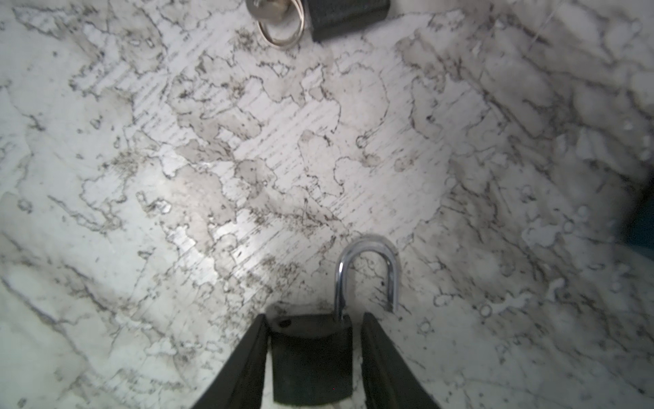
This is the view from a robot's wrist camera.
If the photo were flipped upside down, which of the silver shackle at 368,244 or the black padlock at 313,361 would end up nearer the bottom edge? The silver shackle.
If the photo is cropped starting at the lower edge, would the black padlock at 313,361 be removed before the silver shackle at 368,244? Yes.
